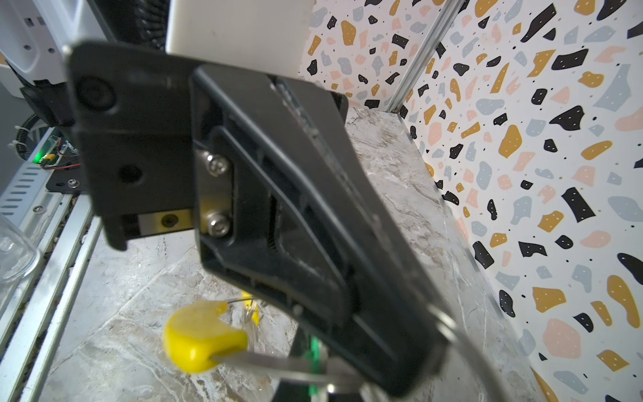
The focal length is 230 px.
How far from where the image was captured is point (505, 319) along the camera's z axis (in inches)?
18.82

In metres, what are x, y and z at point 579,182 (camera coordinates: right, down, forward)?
(0.452, -0.026, 0.386)

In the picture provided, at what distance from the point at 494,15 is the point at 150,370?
2.901 ft

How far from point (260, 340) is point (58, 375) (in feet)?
0.728

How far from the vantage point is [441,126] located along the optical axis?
0.647 meters

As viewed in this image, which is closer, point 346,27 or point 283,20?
point 283,20

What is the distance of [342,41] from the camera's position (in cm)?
64.7

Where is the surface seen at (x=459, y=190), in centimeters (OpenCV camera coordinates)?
(37.8, -2.0, 59.3)

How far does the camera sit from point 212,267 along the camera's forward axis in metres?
0.078

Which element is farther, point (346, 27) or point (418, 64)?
point (418, 64)

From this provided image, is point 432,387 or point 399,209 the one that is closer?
point 432,387

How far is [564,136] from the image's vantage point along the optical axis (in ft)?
1.326

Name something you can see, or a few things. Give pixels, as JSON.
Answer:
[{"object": "keys", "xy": [194, 338]}]

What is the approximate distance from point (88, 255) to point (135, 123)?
392 mm

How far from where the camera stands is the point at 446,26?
24.92 inches

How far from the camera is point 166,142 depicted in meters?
0.071

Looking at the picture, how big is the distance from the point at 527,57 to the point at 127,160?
26.59 inches

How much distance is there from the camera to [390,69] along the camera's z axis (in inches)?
28.66
